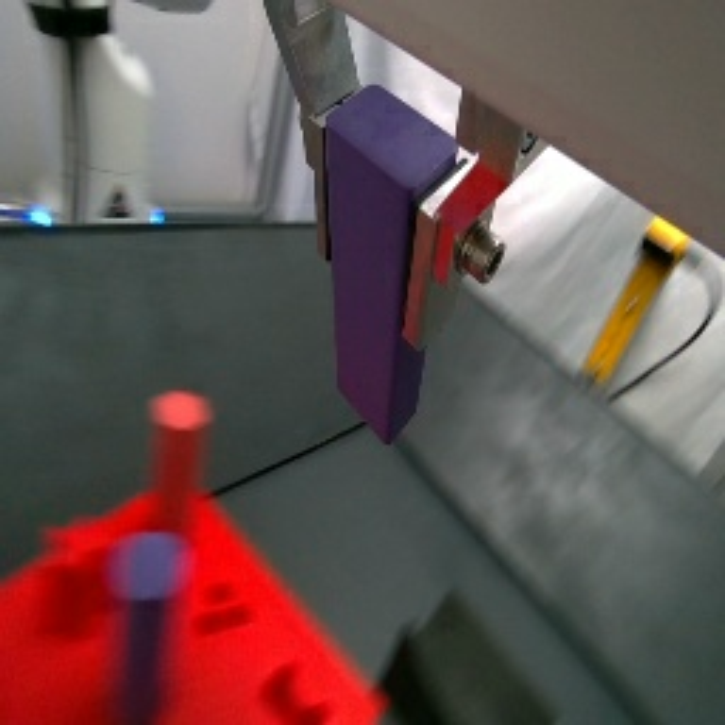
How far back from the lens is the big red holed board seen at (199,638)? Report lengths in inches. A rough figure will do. Its depth is about 12 in.
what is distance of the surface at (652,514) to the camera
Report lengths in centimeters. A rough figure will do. Roughly 51 cm from the viewpoint.
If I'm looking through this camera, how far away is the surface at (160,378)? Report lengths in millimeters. Approximately 427 mm.
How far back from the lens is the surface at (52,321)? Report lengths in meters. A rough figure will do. I'd estimate 0.37 m.
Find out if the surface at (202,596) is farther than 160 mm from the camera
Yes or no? Yes
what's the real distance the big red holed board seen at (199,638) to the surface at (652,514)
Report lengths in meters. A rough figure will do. Around 0.50 m.
